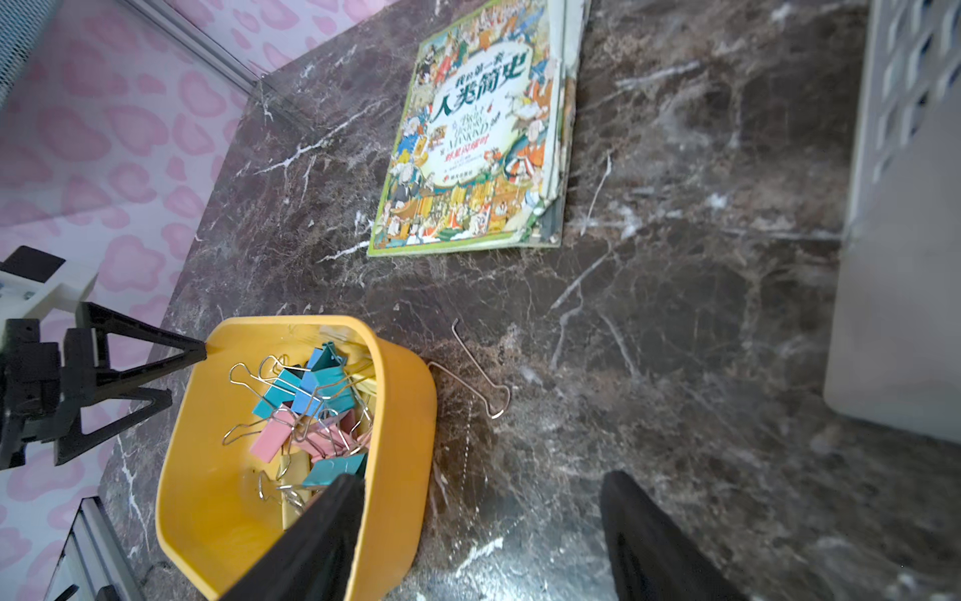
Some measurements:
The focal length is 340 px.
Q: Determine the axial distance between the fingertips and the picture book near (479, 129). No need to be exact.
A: 0.24 meters
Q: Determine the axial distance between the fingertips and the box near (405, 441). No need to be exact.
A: 0.07 meters
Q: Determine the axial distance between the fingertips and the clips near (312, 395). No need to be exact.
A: 0.15 meters
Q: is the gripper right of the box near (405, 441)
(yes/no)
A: yes
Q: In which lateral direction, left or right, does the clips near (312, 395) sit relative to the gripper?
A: left
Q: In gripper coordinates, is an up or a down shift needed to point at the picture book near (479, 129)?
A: up
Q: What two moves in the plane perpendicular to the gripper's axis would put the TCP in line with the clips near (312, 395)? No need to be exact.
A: 0.13 meters to the left, 0.09 meters down
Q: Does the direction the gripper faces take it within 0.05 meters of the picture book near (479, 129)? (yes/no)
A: no
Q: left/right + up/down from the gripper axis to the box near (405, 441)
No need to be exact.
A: 0.04 meters to the left, 0.06 meters down
